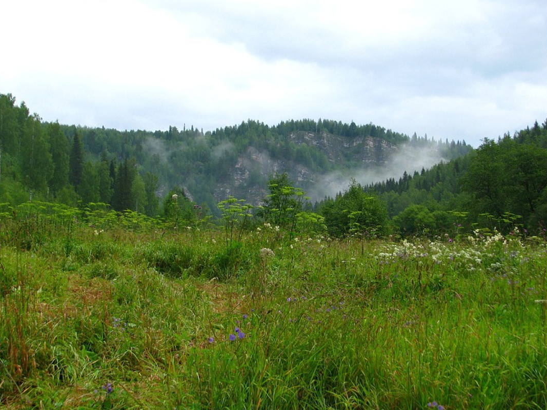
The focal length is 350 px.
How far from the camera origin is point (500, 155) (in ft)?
152

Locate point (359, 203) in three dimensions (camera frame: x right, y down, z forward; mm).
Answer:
(10289, -144, 42706)

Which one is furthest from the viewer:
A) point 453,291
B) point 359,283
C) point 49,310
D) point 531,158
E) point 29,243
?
point 531,158

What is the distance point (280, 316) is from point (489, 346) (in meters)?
1.55

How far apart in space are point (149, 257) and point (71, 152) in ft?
276

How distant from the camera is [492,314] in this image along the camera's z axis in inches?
153

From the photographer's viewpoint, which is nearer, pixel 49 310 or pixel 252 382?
pixel 252 382

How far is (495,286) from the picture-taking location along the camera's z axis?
4.70m

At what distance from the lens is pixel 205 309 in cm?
375

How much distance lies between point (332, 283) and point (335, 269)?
2.65ft

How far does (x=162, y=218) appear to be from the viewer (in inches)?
637

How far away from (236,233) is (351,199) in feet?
143

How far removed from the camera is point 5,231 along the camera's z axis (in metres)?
6.34

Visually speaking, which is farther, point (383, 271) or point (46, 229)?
point (46, 229)

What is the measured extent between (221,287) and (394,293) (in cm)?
230

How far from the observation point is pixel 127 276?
15.4 feet

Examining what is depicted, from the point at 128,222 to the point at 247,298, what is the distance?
10162mm

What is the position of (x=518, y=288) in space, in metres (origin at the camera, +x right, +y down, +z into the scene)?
(2.85, 0.97, 4.20)

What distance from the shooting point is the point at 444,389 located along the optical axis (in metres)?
2.18

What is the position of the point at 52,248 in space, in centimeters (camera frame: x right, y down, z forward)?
(-372, 73, 584)

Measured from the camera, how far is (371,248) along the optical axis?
722 cm

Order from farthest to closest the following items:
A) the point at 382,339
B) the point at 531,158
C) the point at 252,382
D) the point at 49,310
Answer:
the point at 531,158 > the point at 49,310 > the point at 382,339 > the point at 252,382

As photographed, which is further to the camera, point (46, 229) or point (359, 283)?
point (46, 229)
